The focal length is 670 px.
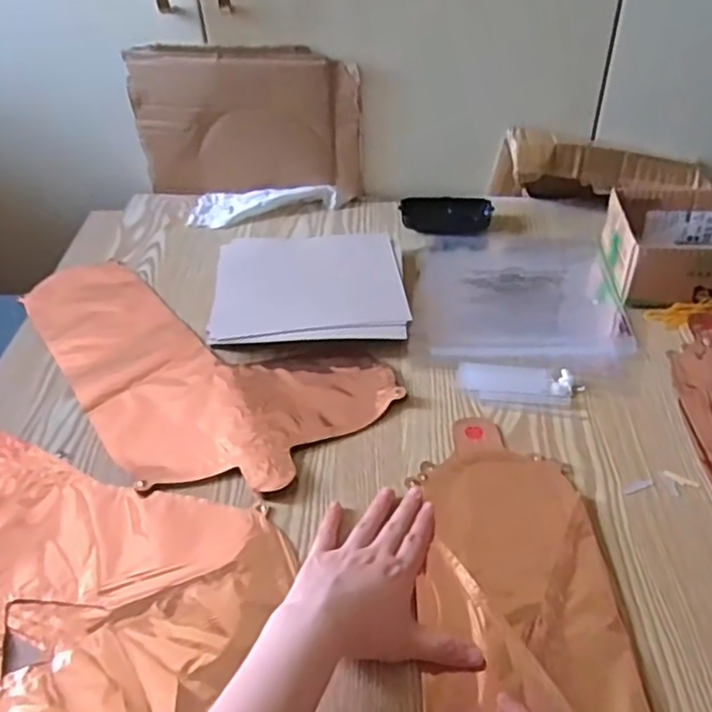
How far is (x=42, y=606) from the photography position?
471 millimetres

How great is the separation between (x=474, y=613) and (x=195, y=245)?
572mm

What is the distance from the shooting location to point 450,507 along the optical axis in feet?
1.70

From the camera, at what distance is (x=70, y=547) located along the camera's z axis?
19.88 inches

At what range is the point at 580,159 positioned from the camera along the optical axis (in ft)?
2.71

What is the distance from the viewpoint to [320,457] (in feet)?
1.84

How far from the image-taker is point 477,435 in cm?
57.5

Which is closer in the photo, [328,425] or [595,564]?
[595,564]

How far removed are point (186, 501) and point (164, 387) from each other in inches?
5.73

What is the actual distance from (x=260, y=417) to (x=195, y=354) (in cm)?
12.4

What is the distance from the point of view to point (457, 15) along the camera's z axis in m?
0.78

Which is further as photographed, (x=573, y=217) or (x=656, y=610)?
(x=573, y=217)

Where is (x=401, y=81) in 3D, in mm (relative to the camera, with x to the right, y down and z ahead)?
(56, -332, 827)

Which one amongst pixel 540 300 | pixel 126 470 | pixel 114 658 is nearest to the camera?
pixel 114 658

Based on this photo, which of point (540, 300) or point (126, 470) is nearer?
point (126, 470)

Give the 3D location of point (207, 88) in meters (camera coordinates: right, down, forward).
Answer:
(-0.180, -0.323, 0.831)

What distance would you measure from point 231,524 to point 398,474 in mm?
140

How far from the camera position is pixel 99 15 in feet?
3.34

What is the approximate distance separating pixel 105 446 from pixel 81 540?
9.6 centimetres

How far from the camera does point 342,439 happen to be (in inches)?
22.72

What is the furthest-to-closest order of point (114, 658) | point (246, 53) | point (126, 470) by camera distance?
point (246, 53)
point (126, 470)
point (114, 658)

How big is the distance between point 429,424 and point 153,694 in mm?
301

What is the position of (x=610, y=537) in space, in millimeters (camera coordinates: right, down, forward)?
(192, 137, 491)
